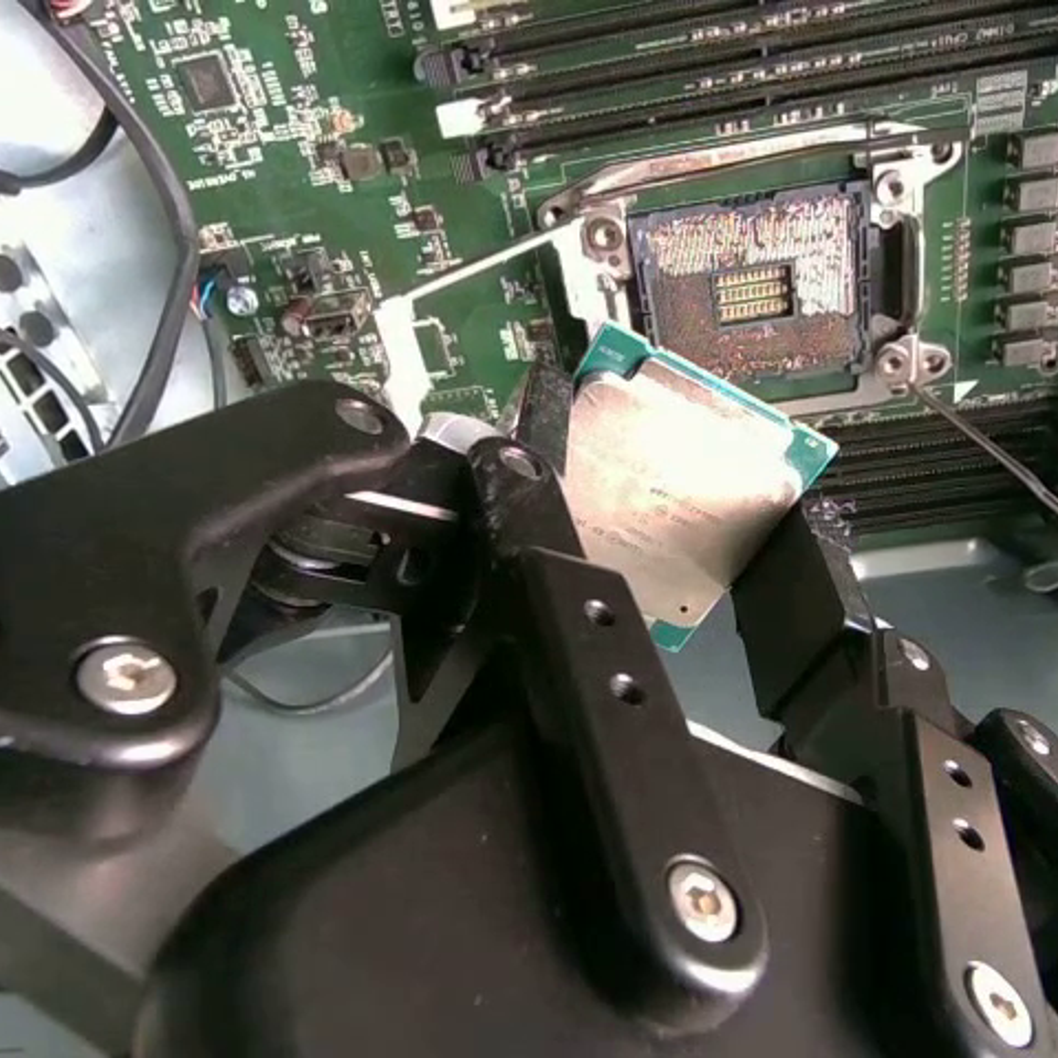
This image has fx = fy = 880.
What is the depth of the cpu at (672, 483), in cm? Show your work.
True size ≈ 4.1 cm
Edges: (571, 401), (754, 550)
Apparent size = √((754 − 571)² + (550 − 401)²) = 236 px
Distance from the camera = focal length × true size / apparent size = 880 × 4.1 / 236 = 15.3 cm
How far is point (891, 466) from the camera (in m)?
0.258
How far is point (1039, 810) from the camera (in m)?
0.100
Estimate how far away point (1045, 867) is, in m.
0.097
